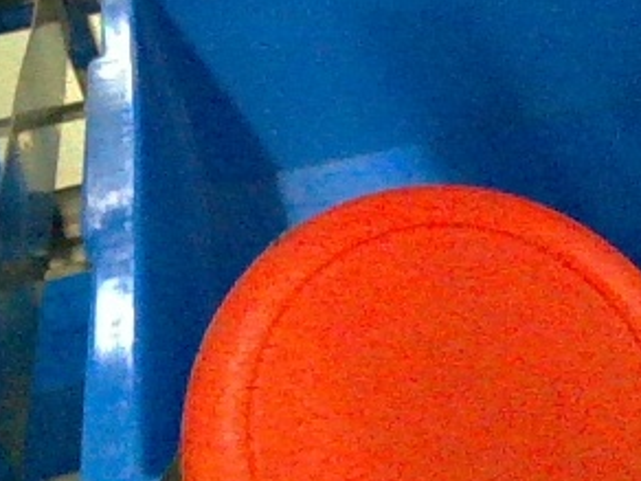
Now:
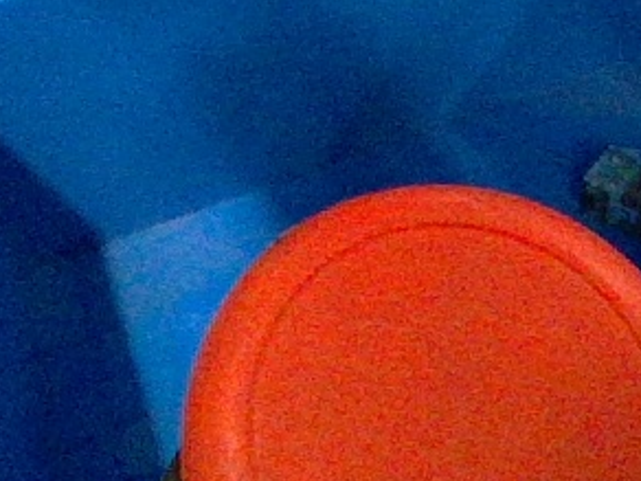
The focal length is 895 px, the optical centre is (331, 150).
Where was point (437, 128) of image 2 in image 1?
[591, 107]
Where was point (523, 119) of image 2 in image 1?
out of view
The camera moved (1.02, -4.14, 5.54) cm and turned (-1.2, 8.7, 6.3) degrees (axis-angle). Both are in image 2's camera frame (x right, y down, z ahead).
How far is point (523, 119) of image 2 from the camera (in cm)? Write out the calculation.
Match in image 1: out of view, so can't triangulate
Depth by eye ~ 54.6 cm
